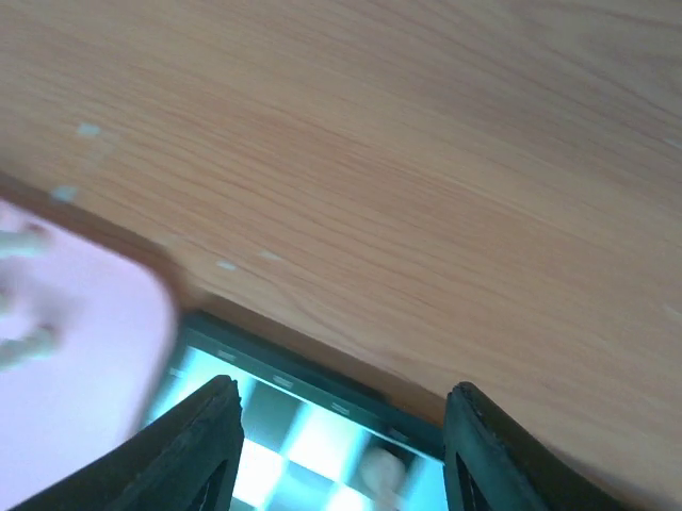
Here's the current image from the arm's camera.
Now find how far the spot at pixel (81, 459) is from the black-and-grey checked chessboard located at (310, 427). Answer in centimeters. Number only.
13.8
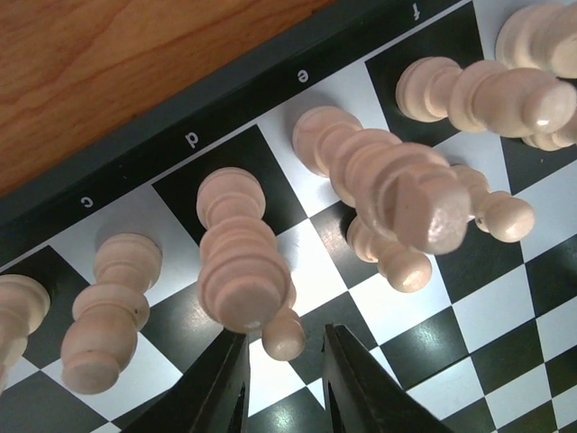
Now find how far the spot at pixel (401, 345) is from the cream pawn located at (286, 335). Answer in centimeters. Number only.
7.8
